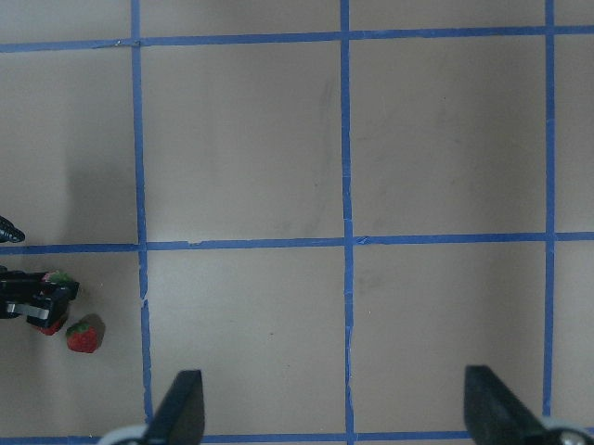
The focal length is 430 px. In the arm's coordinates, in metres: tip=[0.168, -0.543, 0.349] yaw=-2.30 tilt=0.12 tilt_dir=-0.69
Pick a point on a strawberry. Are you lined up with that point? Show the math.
Strawberry: at (81, 334)
Spot straight below the gripper: (313, 276)
Offset right in the picture ≈ -0.264 m
Offset up in the picture ≈ -0.059 m
Picture right, in the arm's axes = (cos(yaw), sin(yaw)) = (cos(-2.30), sin(-2.30)) = (-0.666, -0.746)
Picture up, in the arm's axes = (-sin(yaw), cos(yaw)) = (0.746, -0.666)
Move = offset right × picture right + offset up × picture up = -0.264 × (-0.666, -0.746) + (-0.059) × (0.746, -0.666) = (0.132, 0.236) m
New position = tip + move = (0.168, -0.543) + (0.132, 0.236) = (0.300, -0.307) m
Length of the move = √(0.132² + 0.236²) = 0.270 m
Lined up (within 0.02 m)? 0.270 ≥ 0.02, so no
